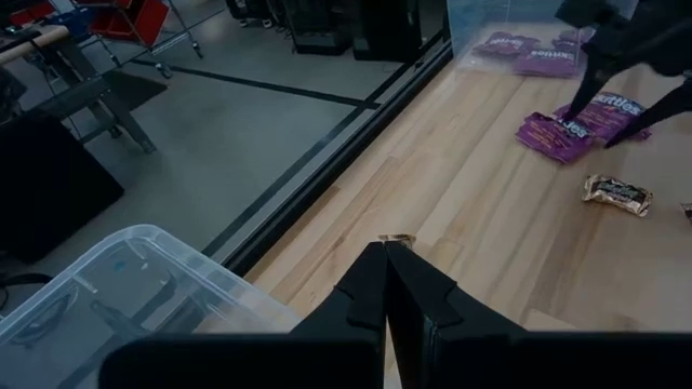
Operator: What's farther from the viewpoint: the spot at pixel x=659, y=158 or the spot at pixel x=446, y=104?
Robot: spot at pixel x=446, y=104
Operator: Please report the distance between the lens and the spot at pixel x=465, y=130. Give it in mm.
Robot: 452
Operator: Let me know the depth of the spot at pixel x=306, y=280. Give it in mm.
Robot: 349
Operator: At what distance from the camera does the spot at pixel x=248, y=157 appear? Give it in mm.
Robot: 2092
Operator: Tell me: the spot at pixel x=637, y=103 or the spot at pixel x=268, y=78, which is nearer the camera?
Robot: spot at pixel x=637, y=103
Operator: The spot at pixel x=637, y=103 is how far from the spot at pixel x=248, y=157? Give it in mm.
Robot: 1939
